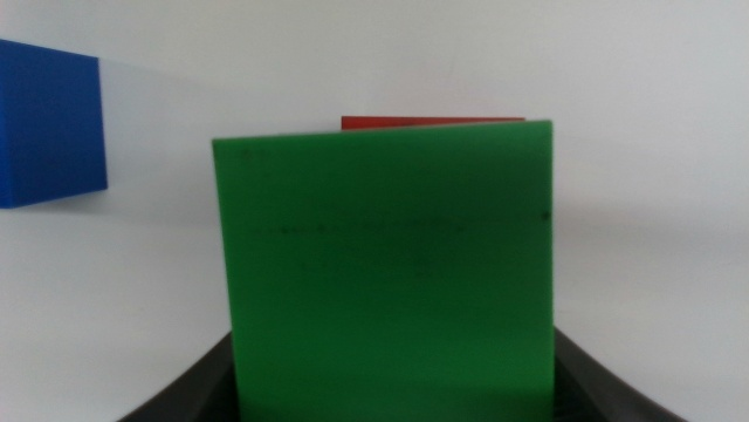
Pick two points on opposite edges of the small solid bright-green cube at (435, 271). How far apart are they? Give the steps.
Physical size ≈ 5.2 cm
Edges: (227, 273), (551, 271)
Size in the image = sqrt((551 - 227)^2 + (273 - 271)^2) = 324 px
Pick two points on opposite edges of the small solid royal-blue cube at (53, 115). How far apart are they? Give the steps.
Physical size ≈ 4.9 cm
Edges: (53, 50), (53, 198)
Size in the image = 198 - 50 = 148 px
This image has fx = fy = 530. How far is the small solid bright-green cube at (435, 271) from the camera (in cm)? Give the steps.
Distance from the camera = focal length * physical size / size in the image = 530 * 5.2 / 324 = 8.5 cm
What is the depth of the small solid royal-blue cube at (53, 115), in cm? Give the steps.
Distance from the camera = focal length * physical size / size in the image = 530 * 4.9 / 148 = 17.5 cm
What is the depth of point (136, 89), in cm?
19.1
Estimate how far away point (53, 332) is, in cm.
20.8
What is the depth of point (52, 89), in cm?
17.4
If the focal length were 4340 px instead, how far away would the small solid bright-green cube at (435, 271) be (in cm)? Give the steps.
Distance from the camera = focal length * physical size / size in the image = 4340 * 5.2 / 324 = 69.7 cm
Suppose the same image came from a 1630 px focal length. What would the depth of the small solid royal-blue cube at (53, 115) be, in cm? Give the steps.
Distance from the camera = focal length * physical size / size in the image = 1630 * 4.9 / 148 = 54.0 cm
